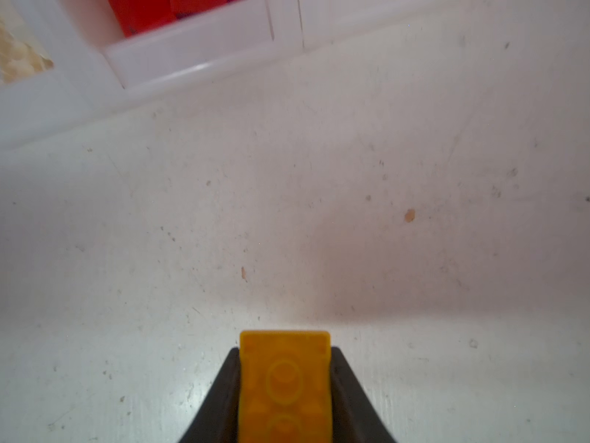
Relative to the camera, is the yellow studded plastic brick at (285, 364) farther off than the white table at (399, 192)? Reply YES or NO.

NO.

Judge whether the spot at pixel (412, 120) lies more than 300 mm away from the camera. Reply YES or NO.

NO.

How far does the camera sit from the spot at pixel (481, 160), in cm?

Around 15.9 cm.

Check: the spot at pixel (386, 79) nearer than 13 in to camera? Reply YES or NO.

YES.

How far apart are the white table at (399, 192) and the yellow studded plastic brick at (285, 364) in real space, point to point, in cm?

Estimated: 12.0 cm.

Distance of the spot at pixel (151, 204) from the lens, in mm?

It's about 167 mm away.

